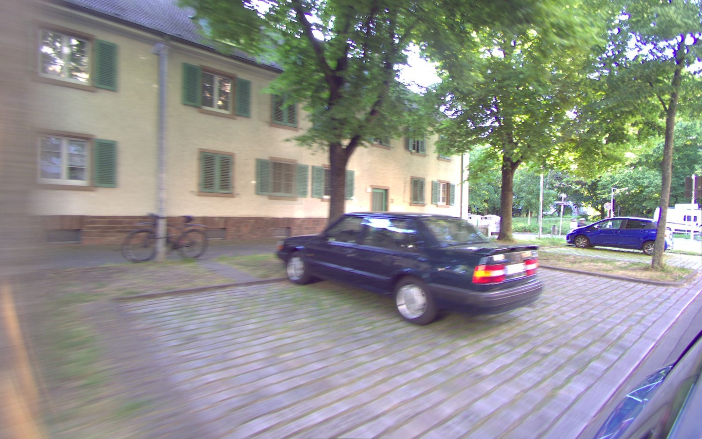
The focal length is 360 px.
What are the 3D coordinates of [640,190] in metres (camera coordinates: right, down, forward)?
(33.11, -2.73, 40.85)

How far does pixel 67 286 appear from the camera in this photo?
5516 millimetres

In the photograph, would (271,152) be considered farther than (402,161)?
No

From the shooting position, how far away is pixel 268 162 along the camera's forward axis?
14.2 m

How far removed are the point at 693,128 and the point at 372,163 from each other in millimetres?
38782

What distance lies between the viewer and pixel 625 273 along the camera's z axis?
8.90 m

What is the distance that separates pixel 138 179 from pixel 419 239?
10031 mm

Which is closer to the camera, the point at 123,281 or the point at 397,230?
the point at 397,230

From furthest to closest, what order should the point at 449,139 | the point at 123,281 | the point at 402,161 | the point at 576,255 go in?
the point at 402,161
the point at 449,139
the point at 576,255
the point at 123,281

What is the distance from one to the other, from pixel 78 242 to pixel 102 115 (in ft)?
12.0

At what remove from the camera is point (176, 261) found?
805 cm

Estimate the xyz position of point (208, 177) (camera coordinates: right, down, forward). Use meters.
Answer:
(-4.87, -1.27, 12.78)

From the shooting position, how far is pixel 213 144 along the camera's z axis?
507 inches

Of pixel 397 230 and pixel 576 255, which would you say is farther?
pixel 576 255

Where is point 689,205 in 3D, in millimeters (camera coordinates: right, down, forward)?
(29534, -800, 31225)

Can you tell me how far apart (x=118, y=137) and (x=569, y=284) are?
496 inches

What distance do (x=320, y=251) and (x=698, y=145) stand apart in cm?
4880

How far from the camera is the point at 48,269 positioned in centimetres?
671

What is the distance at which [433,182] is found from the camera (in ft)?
70.1

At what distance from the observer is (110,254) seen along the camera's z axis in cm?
871

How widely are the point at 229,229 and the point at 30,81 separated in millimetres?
12416

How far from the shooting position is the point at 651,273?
8977 millimetres

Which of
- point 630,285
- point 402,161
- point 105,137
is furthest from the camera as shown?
point 402,161
